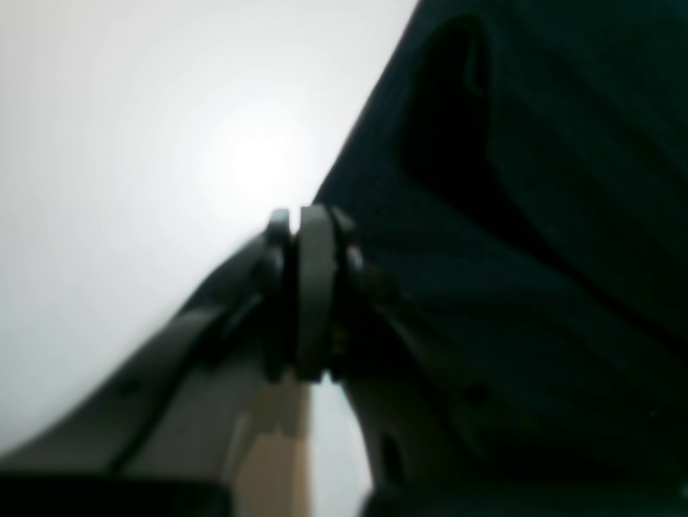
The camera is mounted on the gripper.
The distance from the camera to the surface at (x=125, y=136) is 11.1 centimeters.
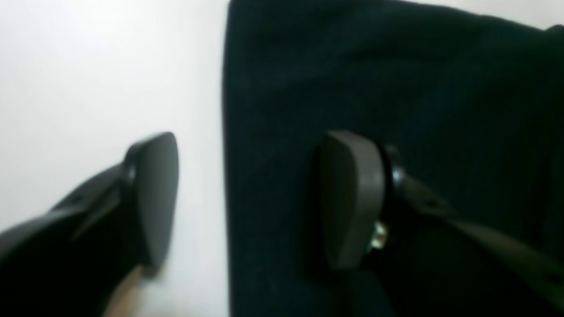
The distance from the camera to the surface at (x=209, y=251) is 11.7 centimeters.
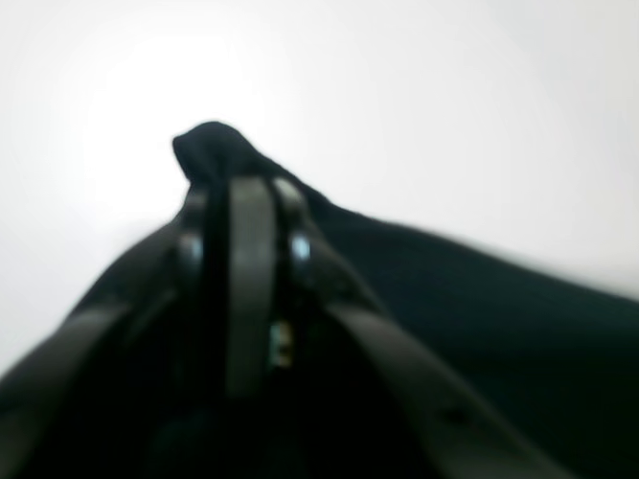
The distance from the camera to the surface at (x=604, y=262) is 23.8 centimeters.
